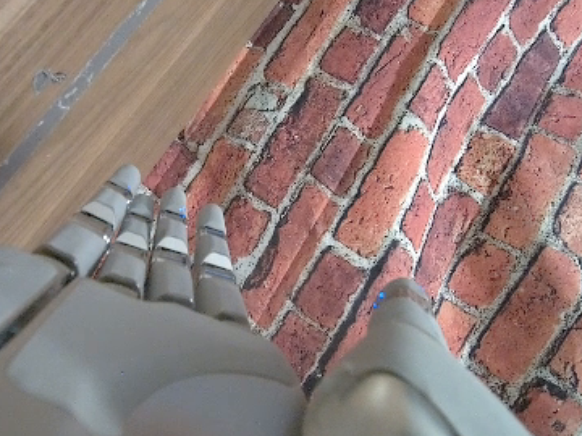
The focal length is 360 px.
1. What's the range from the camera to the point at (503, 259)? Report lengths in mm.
about 588 millimetres
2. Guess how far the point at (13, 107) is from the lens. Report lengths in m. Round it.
about 0.17 metres
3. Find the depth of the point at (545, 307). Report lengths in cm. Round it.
about 57 centimetres
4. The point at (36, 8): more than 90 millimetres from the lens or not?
yes
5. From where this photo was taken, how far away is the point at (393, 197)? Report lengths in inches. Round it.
about 21 inches
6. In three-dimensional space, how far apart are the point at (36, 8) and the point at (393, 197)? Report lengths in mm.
about 451 millimetres
